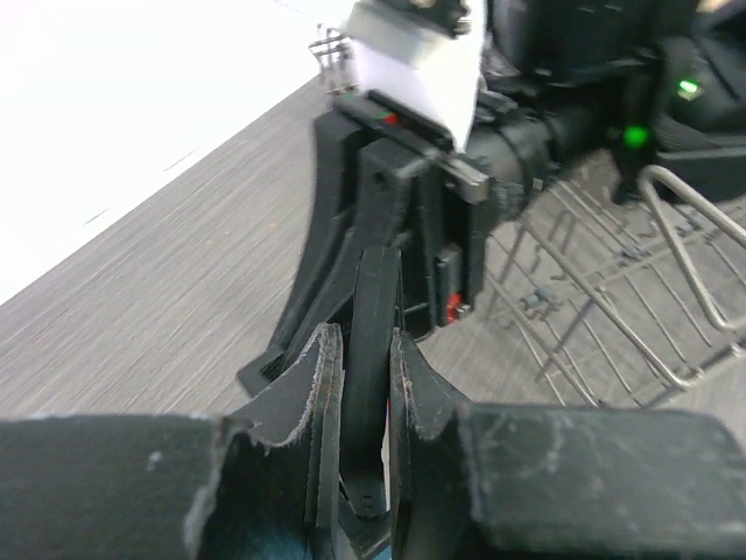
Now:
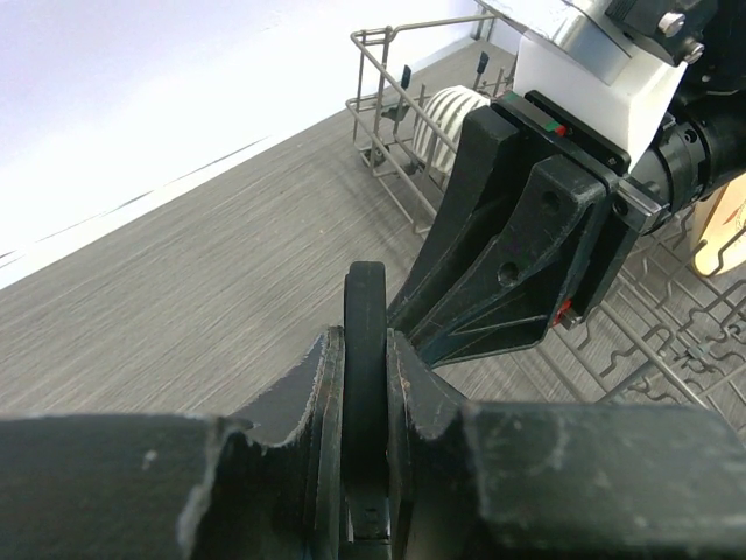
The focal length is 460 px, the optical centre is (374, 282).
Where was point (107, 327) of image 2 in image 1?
[71, 351]
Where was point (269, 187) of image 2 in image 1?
[218, 188]
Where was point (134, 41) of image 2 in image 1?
[49, 64]
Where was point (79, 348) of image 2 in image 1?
[46, 375]
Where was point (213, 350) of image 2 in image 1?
[176, 358]
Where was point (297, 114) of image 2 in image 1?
[240, 111]
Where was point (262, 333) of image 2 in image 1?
[222, 334]
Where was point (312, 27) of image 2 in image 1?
[238, 19]
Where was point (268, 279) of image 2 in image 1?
[224, 280]
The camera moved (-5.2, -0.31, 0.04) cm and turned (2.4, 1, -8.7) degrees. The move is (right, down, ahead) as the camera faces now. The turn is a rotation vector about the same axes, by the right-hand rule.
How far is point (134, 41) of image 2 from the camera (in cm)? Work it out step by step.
In image 1: (49, 64)
Lens distortion: small
With the camera's turn undone = (49, 64) rotated by (-2.4, -1, 8.7) degrees = (79, 38)
Parallax in x = 79 - 134 = -55 px
Pixels from centre = 79 - 374 = -295 px
Depth = (focal length * move right - pixels from centre * move ahead) / parallax = (460 * (-5.2) - (-295) * 0.04) / (-55) = (-2392 - (-11.8)) / (-55) = -2380.2 / (-55) = 43.3 cm
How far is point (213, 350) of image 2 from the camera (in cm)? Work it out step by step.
In image 1: (176, 358)
Lens distortion: small
With the camera's turn undone = (176, 358) rotated by (-2.4, -1, 8.7) degrees = (154, 347)
Parallax in x = 154 - 213 = -59 px
Pixels from centre = 154 - 374 = -220 px
Depth = (focal length * move right - pixels from centre * move ahead) / parallax = (460 * (-5.2) - (-220) * 0.04) / (-59) = (-2392 - (-8.8)) / (-59) = -2383.2 / (-59) = 40.4 cm
